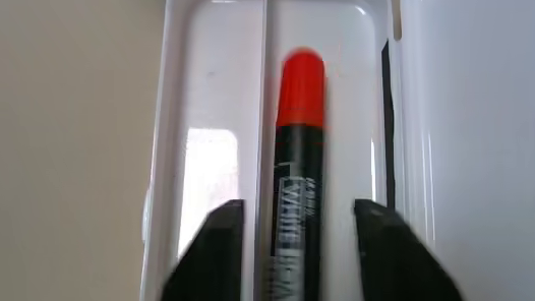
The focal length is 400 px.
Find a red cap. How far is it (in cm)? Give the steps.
Location: (304, 74)
Endpoints: (281, 87), (323, 88)
Span in pixels = √((323 - 281)² + (88 - 87)²) = 42 px
True span ≈ 1.5 cm
Distance from the camera = focal length · true span / span in pixels = 400 · 1.5 / 42 = 14.3 cm
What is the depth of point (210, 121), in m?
0.154
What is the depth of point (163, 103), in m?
0.154
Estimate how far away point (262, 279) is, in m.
0.140
